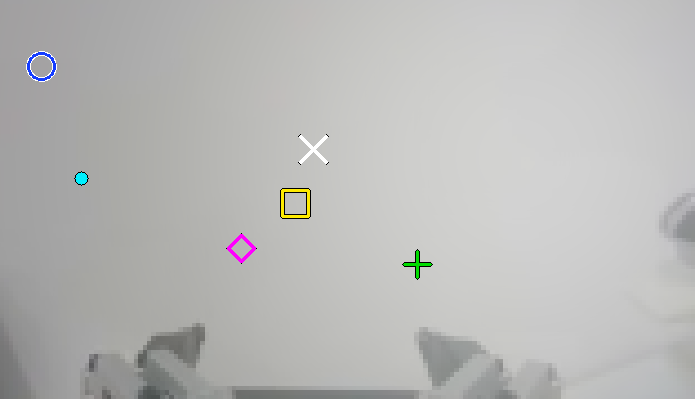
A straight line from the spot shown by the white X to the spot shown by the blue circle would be 40.3 cm long.
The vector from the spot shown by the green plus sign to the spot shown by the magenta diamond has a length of 23.2 cm.
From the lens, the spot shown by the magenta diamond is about 72.1 cm away.
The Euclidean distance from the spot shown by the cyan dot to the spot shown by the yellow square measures 30.9 cm.
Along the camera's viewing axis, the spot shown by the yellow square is 71.1 cm out.
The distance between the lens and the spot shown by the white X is 70.3 cm.
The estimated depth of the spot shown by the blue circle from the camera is 72.2 cm.
